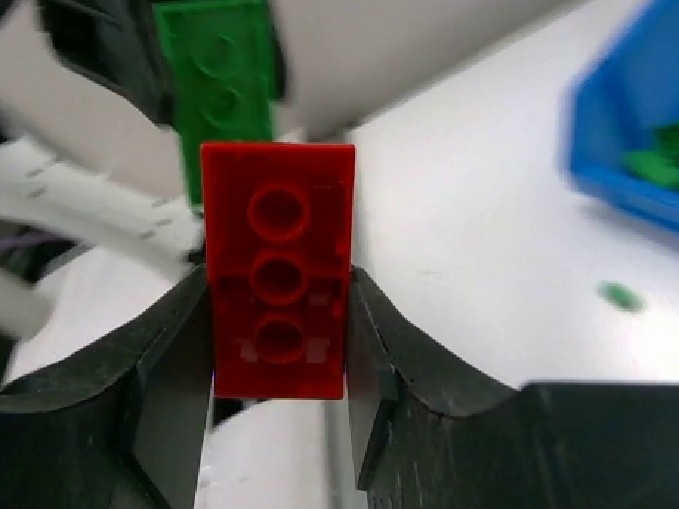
TCP proximity winner the red lego at (278, 200) vs the green lego at (216, 39) = the red lego
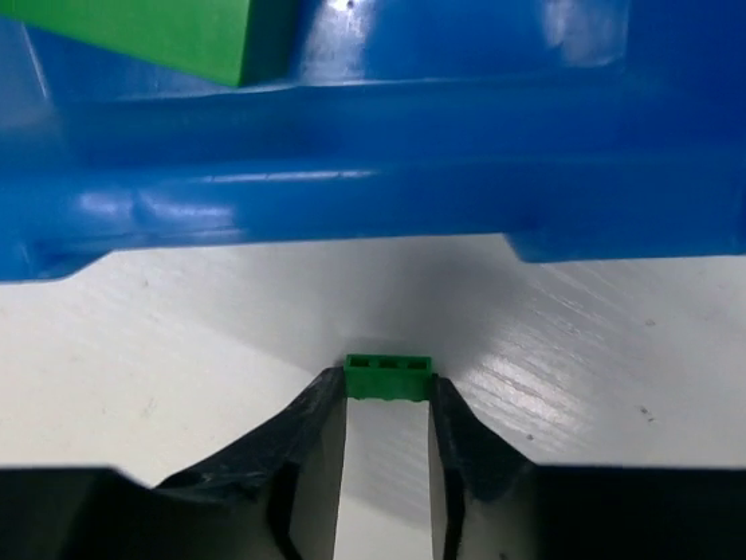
TCP proximity winner the blue bin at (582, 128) vs the green lego at (373, 376) = the green lego
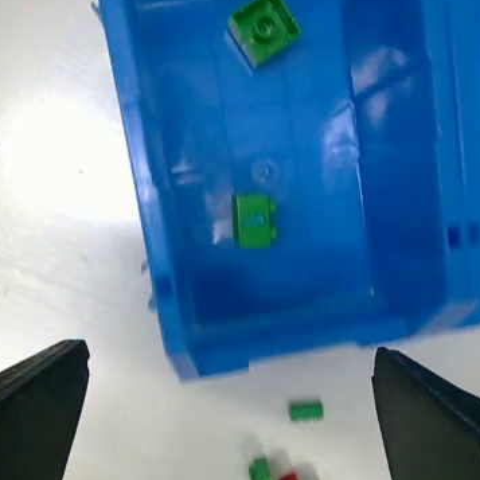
TCP proximity winner the blue bin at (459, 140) vs the small green brick at (262, 26) = the blue bin
